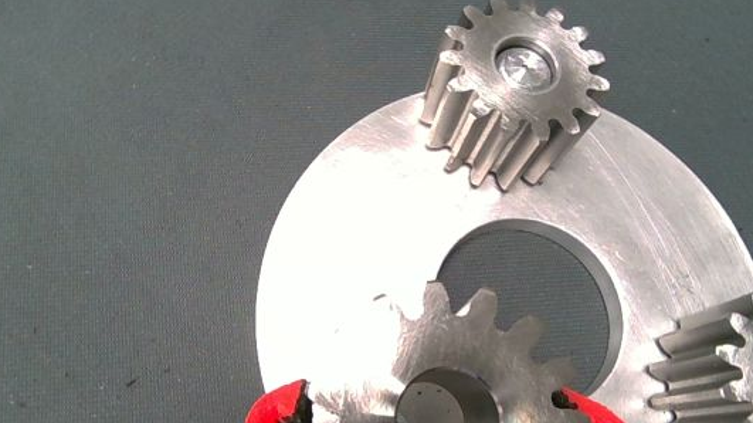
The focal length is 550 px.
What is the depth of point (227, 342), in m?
0.134
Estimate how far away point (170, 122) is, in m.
0.150
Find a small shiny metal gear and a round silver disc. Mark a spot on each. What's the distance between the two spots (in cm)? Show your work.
Small shiny metal gear: at (508, 102), depth: about 12.8 cm
Round silver disc: at (370, 223), depth: about 14.3 cm
Difference in the image plane: about 4.2 cm
Depth difference = 14.3 - 12.8 = 1.5 cm
Total distance = sqrt(difference in the image plane^2 + depth difference^2) = sqrt(4.2^2 + 1.5^2) = 4.5 cm
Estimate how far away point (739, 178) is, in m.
0.167
